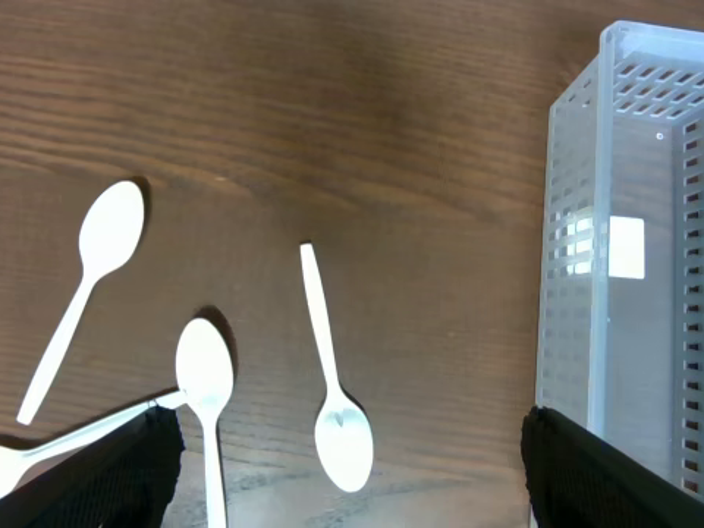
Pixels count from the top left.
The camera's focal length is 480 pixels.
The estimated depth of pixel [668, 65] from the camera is 30.1 centimetres.
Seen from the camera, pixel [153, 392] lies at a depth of 31.2 centimetres.
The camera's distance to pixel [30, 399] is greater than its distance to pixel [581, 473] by 23.0 centimetres.
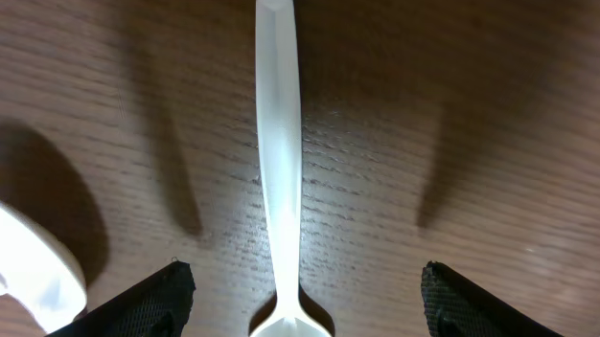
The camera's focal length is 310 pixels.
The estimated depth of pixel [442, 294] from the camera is 8.1 centimetres.
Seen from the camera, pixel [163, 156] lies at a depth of 8.9 centimetres.
